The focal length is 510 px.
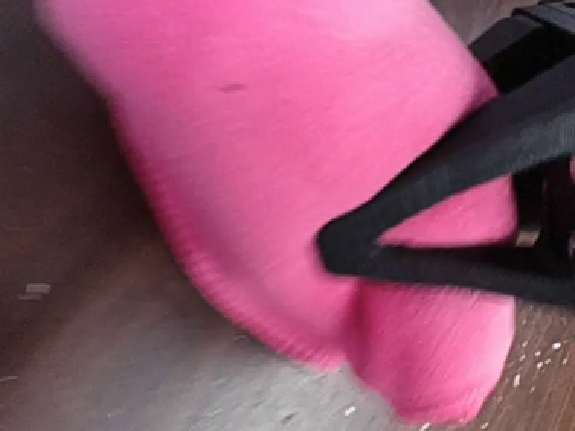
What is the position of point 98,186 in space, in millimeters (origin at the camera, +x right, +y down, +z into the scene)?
(-60, -10, 157)

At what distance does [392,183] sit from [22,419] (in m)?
0.126

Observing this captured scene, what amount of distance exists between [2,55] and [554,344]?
0.314 metres

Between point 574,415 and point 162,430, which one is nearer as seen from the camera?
point 162,430

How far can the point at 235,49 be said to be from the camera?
101 millimetres

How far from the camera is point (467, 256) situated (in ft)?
0.388

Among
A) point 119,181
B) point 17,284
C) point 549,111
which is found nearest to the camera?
point 549,111

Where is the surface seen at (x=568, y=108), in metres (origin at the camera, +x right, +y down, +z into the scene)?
(0.057, -0.023, 0.094)

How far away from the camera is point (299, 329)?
0.480 ft

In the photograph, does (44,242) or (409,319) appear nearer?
(409,319)

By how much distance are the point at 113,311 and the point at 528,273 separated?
0.398 ft

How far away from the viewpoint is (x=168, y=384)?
0.521ft

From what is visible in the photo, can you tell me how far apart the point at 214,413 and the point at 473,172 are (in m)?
0.117

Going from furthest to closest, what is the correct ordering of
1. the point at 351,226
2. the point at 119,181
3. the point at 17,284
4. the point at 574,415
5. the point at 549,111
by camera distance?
1. the point at 574,415
2. the point at 119,181
3. the point at 17,284
4. the point at 351,226
5. the point at 549,111

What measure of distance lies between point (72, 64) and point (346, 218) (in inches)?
4.22

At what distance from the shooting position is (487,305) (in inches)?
4.86

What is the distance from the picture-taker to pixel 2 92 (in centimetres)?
14.4

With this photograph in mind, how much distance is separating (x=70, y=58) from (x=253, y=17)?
0.287 feet

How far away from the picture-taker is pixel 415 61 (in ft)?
0.348

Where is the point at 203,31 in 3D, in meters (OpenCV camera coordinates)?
(-0.018, -0.038, 0.100)

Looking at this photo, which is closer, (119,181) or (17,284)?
(17,284)

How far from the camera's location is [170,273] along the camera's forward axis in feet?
0.542

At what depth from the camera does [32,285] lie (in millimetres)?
142
